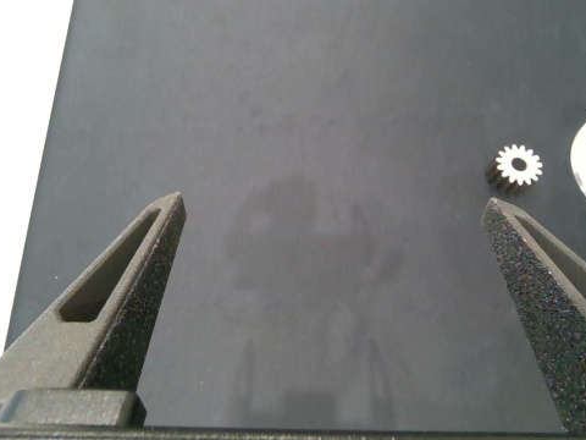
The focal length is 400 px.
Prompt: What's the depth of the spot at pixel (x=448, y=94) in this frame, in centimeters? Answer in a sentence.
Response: Along the camera's viewing axis, the spot at pixel (x=448, y=94) is 42.7 cm out.

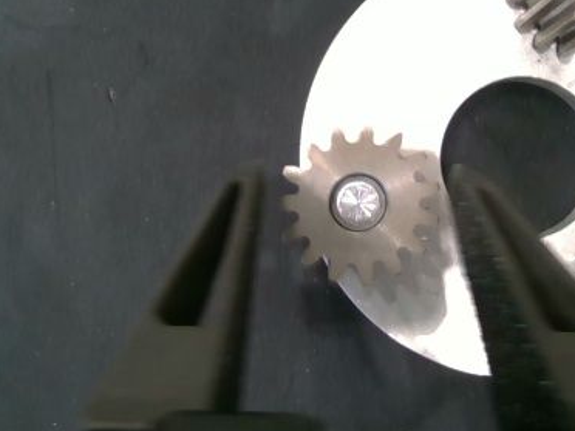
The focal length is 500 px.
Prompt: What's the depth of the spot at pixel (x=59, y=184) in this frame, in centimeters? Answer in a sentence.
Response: Along the camera's viewing axis, the spot at pixel (x=59, y=184) is 17.3 cm out.

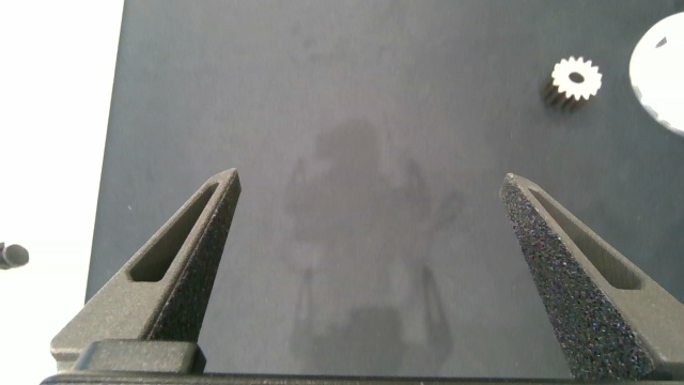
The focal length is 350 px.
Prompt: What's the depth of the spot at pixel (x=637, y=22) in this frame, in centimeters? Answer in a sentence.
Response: Along the camera's viewing axis, the spot at pixel (x=637, y=22) is 35.6 cm out.

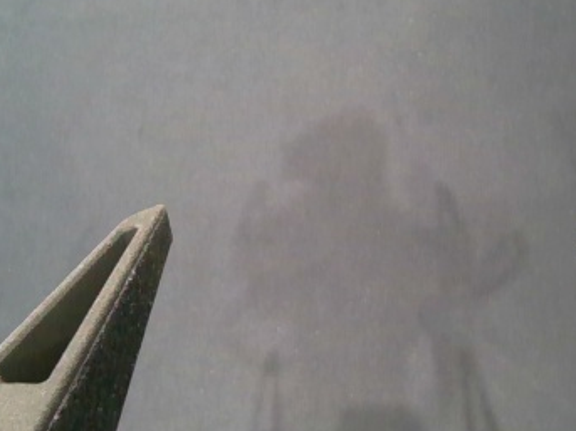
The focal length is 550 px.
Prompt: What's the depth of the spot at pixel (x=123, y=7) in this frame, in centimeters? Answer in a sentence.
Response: Along the camera's viewing axis, the spot at pixel (x=123, y=7) is 37.9 cm out.

